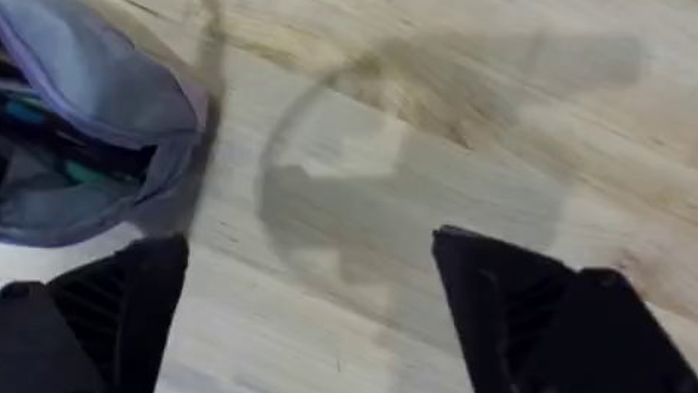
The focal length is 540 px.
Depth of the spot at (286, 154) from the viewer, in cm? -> ~36.4 cm
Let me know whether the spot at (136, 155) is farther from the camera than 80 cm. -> no
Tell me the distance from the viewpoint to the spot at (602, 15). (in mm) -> ~346 mm
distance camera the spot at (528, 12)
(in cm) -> ~34.6 cm
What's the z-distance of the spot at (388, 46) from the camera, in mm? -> ~350 mm
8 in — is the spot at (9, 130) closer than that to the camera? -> no
